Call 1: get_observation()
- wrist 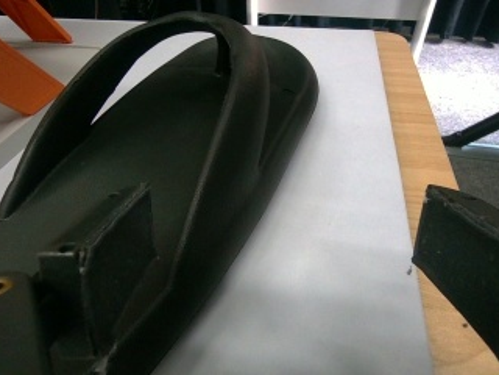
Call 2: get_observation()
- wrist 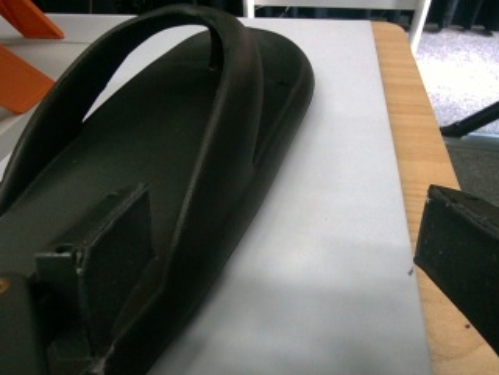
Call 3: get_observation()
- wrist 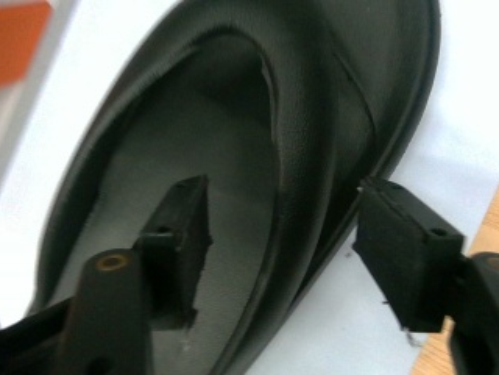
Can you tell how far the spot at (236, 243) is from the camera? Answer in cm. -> 14.2 centimeters.
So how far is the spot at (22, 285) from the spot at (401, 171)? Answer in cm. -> 19.9 centimeters.
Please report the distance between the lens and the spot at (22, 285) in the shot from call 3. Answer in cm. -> 17.6 centimeters.
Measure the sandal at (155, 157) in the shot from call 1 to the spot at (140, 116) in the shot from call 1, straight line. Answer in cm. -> 3.8 centimeters.
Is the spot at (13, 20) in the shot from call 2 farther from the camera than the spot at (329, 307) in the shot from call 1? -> Yes.
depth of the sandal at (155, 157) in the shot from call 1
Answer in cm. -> 16.8 centimeters.
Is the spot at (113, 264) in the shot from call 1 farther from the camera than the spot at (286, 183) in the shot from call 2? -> No.
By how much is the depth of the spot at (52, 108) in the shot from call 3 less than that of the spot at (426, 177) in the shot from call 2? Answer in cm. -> 2.9 centimeters.
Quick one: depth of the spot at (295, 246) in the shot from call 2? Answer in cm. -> 14.9 centimeters.
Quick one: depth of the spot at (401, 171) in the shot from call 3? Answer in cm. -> 15.9 centimeters.
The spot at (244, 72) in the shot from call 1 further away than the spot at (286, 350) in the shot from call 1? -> Yes.
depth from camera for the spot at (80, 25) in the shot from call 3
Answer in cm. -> 17.2 centimeters.
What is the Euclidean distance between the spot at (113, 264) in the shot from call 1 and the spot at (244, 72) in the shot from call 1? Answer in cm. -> 11.0 centimeters.
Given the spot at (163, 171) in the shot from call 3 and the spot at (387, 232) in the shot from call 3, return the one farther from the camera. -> The spot at (163, 171) in the shot from call 3.
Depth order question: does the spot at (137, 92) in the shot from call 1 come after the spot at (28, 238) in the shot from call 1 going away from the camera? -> Yes.
